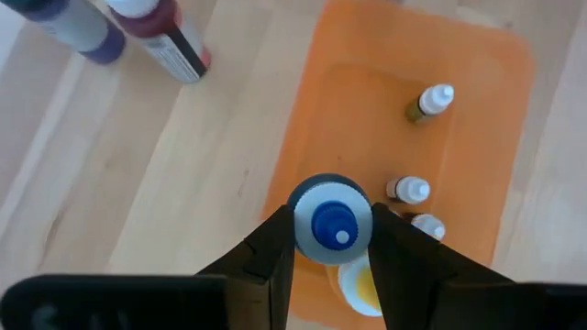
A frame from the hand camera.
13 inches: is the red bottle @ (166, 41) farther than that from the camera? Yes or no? no
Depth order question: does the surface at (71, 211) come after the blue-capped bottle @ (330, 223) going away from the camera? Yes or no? yes
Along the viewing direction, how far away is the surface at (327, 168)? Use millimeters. 228
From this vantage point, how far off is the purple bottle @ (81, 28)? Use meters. 0.198
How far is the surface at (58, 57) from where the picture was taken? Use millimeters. 236
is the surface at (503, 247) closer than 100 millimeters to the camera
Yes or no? no
